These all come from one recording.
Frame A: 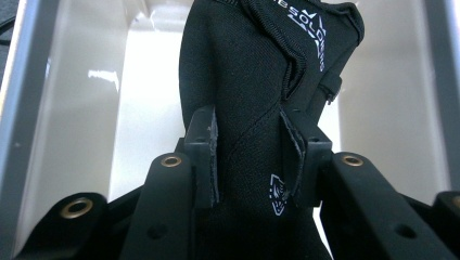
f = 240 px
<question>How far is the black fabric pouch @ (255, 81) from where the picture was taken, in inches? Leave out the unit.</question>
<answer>3.7</answer>
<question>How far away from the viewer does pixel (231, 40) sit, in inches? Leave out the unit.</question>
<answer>3.9</answer>
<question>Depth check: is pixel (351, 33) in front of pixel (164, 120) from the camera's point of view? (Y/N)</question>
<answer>Y</answer>
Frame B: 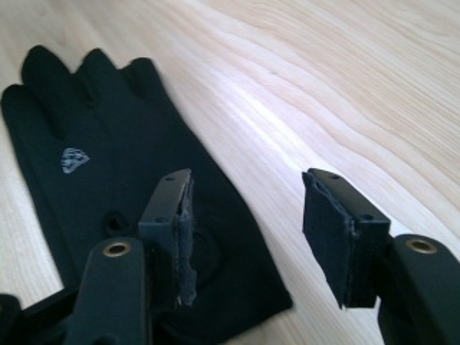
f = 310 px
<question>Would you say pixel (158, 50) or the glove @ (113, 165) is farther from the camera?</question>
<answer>pixel (158, 50)</answer>
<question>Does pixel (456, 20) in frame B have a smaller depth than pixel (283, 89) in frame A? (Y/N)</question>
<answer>N</answer>
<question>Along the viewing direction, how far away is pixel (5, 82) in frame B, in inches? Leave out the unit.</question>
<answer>9.3</answer>
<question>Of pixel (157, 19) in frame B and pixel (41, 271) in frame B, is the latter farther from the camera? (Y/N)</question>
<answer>N</answer>
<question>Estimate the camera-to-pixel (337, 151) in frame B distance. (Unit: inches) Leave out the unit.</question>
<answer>7.6</answer>
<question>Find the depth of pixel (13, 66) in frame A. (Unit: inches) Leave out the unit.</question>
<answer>3.2</answer>
